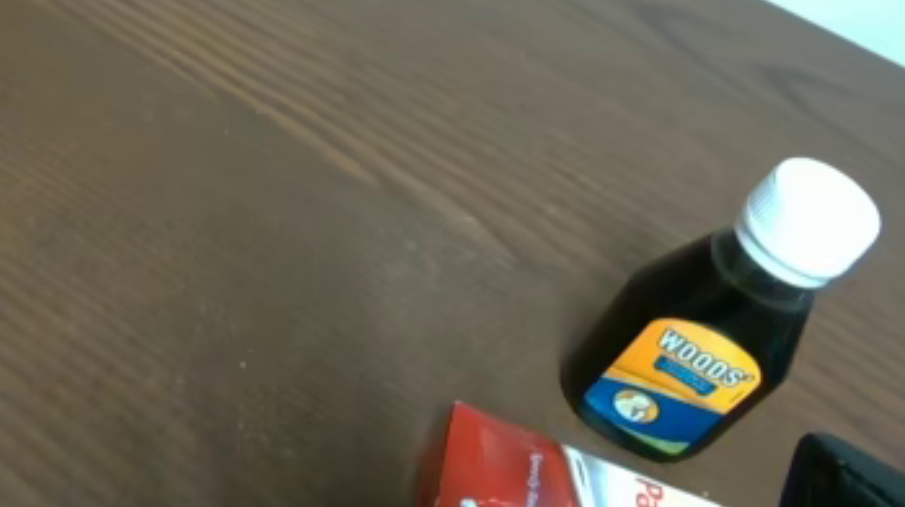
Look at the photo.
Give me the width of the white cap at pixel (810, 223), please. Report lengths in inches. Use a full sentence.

The width of the white cap at pixel (810, 223) is 1.3 in.

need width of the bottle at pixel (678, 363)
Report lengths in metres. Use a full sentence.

In reality, the bottle at pixel (678, 363) is 0.048 m wide.

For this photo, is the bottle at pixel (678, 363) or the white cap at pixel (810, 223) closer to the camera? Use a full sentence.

Between the bottle at pixel (678, 363) and the white cap at pixel (810, 223), the one closer to the camera is the white cap.

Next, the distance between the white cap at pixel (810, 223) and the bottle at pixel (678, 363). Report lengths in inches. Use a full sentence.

The white cap at pixel (810, 223) and the bottle at pixel (678, 363) are 2.4 in apart.

